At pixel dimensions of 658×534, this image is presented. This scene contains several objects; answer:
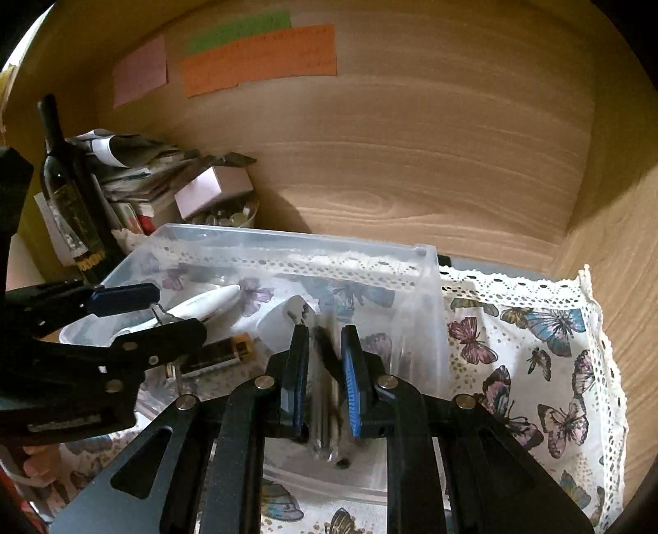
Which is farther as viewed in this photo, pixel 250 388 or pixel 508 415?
pixel 508 415

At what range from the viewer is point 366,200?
295mm

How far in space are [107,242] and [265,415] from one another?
1.081ft

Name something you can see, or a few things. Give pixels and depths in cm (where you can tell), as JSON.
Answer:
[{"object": "pink box", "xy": [213, 187], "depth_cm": 25.0}, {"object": "dark wine bottle", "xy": [62, 185]}, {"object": "battery", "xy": [222, 353], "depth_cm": 18.2}]

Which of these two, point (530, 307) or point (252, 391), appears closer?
point (252, 391)

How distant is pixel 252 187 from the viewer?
320mm

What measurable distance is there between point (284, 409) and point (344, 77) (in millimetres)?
282

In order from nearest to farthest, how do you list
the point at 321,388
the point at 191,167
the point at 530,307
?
1. the point at 321,388
2. the point at 530,307
3. the point at 191,167

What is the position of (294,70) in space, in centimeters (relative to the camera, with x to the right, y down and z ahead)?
(-3.1, -21.9, 21.0)

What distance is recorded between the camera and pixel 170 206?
0.269m

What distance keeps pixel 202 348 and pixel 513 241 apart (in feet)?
1.221

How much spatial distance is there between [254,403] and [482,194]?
30.1 centimetres

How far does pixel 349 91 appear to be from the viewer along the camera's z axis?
0.215 m

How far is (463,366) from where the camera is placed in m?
0.171

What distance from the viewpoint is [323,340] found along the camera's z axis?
117 mm

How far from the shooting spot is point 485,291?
0.228 metres

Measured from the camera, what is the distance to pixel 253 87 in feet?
0.756

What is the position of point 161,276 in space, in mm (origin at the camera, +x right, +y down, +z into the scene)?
(-194, 5, 262)
